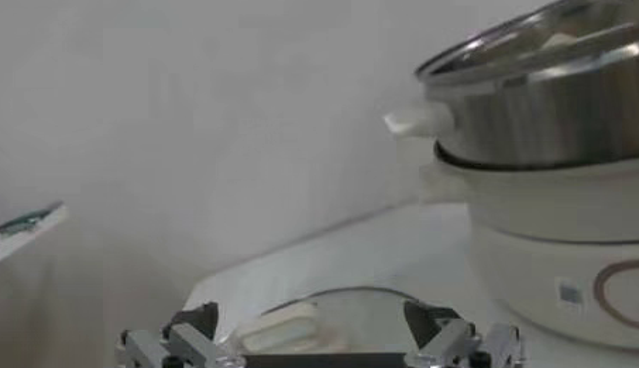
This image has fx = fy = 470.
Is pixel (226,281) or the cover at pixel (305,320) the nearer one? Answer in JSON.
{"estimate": "cover at pixel (305,320)"}
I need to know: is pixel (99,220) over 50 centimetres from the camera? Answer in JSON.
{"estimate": true}
